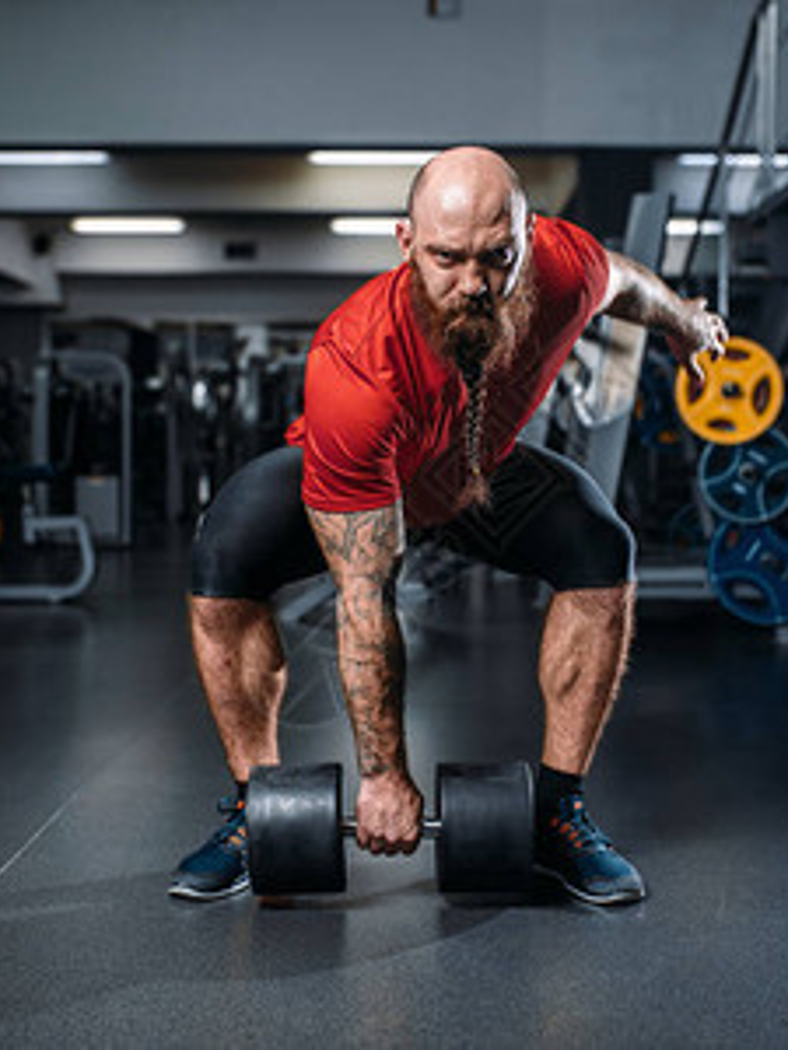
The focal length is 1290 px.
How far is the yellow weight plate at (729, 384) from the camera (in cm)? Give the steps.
Edge pixels: (673, 391), (785, 391)
Actual size ≈ 28.9 cm
Size in pixels = 785 − 673 = 112 px
Depth = focal length × actual size / size in pixels = 1290 × 28.9 / 112 = 332.9 cm
